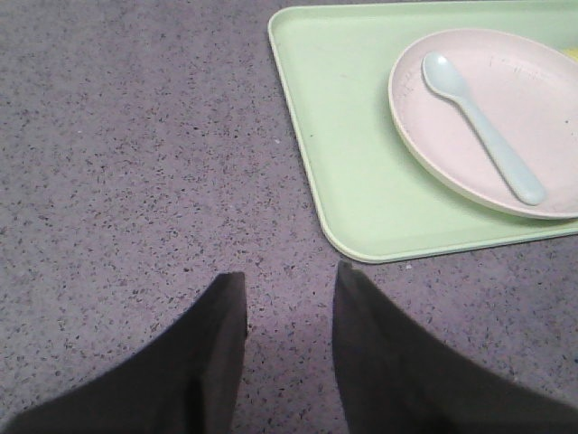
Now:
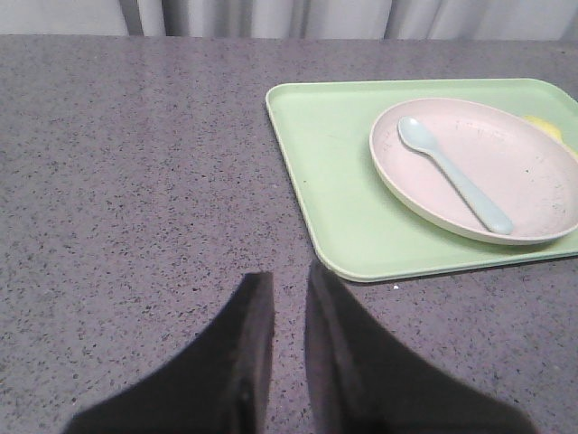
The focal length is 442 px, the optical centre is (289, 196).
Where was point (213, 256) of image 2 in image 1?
[207, 229]
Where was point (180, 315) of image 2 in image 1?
[170, 300]
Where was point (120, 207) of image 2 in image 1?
[102, 168]
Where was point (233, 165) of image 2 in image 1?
[230, 115]
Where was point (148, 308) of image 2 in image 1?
[135, 293]
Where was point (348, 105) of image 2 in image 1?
[364, 34]
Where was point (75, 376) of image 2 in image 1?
[57, 373]
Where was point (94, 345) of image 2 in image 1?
[77, 337]
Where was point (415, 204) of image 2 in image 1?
[437, 171]
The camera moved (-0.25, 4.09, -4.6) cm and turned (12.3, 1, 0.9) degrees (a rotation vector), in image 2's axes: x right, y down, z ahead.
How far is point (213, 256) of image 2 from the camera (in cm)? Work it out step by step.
In image 1: (207, 229)
Lens distortion: small
With the camera's turn undone = (207, 229) rotated by (-12.3, -1, -0.9) degrees = (197, 329)
Parallax in y = 329 − 256 = 73 px
Pixels from centre = 329 − 196 = 133 px
Depth = (focal length × move down − pixels from centre × move ahead) / parallax = (442 × 4.09 − 133 × (-4.6)) / 73 = (1807.78 − (-611.8)) / 73 = 2419.58 / 73 = 33.1 cm
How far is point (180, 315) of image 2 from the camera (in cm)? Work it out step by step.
In image 1: (170, 300)
Lens distortion: small
With the camera's turn undone = (170, 300) rotated by (-12.3, -1, -0.9) degrees = (154, 410)
Parallax in y = 410 − 315 = 95 px
Pixels from centre = 410 − 196 = 214 px
Depth = (focal length × move down − pixels from centre × move ahead) / parallax = (442 × 4.09 − 214 × (-4.6)) / 95 = (1807.78 − (-984.4)) / 95 = 2792.18 / 95 = 29.4 cm
